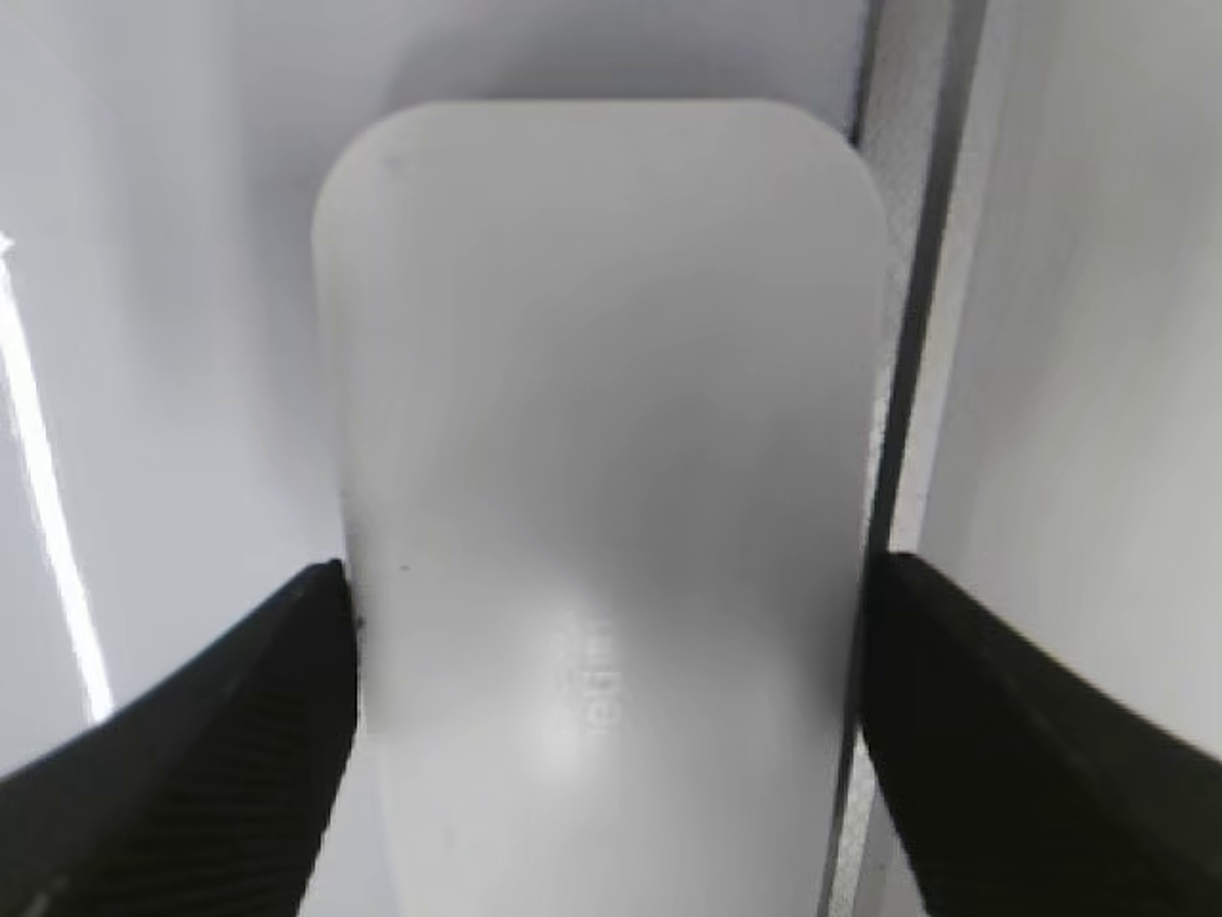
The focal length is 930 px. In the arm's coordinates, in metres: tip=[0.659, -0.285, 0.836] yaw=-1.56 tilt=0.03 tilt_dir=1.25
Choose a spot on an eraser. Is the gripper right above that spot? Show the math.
Eraser: pixel (602, 480)
Spot straight below the gripper: (606, 620)
Gap right in the image ≈ 0.000 m
Gap up in the image ≈ 0.023 m
Image right, in the arm's axes = (cos(yaw), sin(yaw)) = (cos(-1.56), sin(-1.56)) = (0.011, -1.000)
Image up, in the arm's axes = (-sin(yaw), cos(yaw)) = (1.000, 0.011)
Move = gap right · image right + gap up · image up = 0.000 · (0.011, -1.000) + 0.023 · (1.000, 0.011) = (0.023, 0.000) m
Goal = tip + move = (0.659, -0.285) + (0.023, 0.000) = (0.682, -0.285) m
Length of the move = √(0.023² + 0.000²) = 0.023 m
Lined up (within 0.02 m)? 0.023 ≥ 0.02, so no
